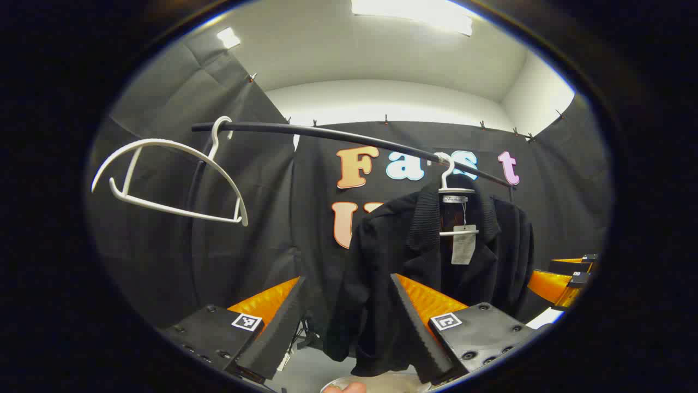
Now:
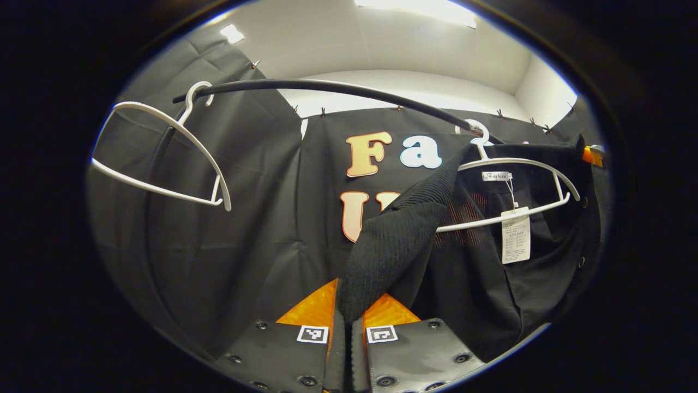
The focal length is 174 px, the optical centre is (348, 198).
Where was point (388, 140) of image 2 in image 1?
[375, 153]
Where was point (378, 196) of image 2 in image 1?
[366, 206]
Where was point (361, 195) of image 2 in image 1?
[351, 205]
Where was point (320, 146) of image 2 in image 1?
[312, 158]
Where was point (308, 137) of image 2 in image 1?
[301, 149]
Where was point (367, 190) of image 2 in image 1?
[356, 200]
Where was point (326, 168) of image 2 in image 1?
[318, 179]
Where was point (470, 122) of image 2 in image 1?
[440, 156]
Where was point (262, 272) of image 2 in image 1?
[261, 276]
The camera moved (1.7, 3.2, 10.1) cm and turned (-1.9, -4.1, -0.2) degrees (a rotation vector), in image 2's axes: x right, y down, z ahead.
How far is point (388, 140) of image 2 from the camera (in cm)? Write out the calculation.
Match in image 1: (375, 153)
Lens distortion: too large to triangulate
Estimated depth ≈ 101.3 cm
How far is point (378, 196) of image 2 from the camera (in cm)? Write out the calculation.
Match in image 1: (366, 206)
Lens distortion: small
With the camera's turn undone = (366, 206) rotated by (1.9, 4.1, 0.2) degrees = (379, 200)
Shift in y = 200 − 196 = 4 px, too small to triangulate
Estimated depth ≈ 91.5 cm
